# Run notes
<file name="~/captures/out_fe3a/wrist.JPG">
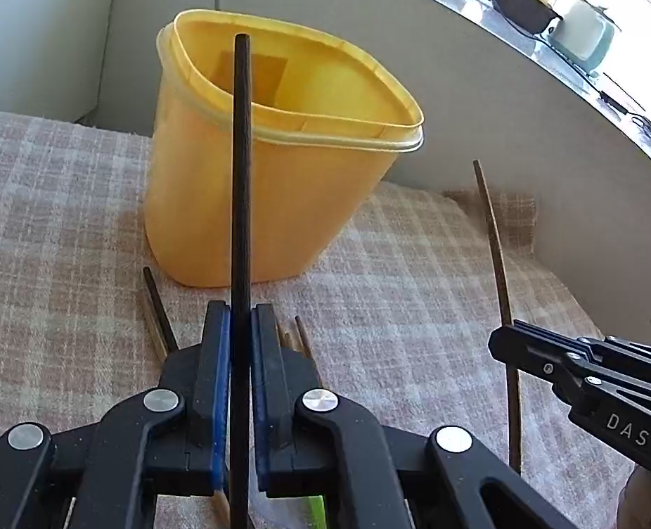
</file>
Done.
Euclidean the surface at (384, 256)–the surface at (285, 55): 18 cm.
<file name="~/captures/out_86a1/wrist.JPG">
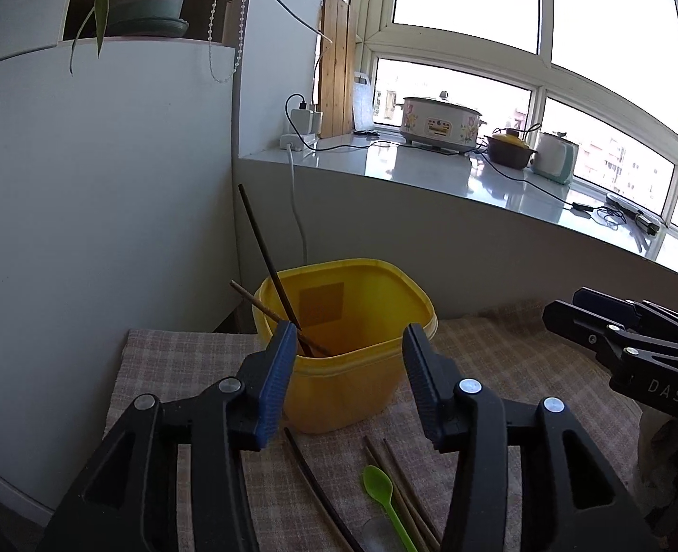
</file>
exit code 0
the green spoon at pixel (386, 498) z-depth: 21 cm.
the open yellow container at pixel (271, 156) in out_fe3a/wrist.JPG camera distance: 18 cm.
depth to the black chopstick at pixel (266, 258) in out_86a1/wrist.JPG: 25 cm.
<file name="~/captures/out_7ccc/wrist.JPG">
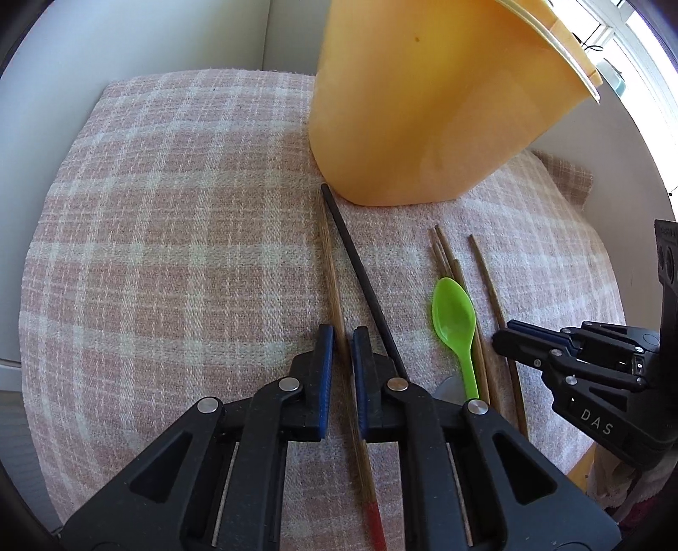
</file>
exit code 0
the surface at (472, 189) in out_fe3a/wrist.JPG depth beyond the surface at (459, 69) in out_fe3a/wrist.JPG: 9 cm.
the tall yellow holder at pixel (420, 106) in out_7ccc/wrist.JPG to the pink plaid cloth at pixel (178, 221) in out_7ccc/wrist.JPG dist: 13 cm.
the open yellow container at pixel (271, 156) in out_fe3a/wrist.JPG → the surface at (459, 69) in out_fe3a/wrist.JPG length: 31 cm.
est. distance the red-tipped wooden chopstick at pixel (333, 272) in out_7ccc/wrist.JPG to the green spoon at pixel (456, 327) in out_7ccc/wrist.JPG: 7 cm.
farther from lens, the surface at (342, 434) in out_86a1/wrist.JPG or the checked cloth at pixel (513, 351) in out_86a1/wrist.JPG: The checked cloth at pixel (513, 351) in out_86a1/wrist.JPG.
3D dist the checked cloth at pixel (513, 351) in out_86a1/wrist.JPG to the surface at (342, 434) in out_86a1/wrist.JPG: 29 cm.
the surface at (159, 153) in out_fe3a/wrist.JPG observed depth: 21 cm.
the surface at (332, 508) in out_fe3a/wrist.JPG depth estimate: 7 cm.
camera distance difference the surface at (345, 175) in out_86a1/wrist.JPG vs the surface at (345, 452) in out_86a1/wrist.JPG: 17 cm.
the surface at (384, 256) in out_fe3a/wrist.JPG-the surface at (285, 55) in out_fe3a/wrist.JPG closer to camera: The surface at (285, 55) in out_fe3a/wrist.JPG.
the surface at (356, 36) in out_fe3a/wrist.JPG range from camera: 40 cm.
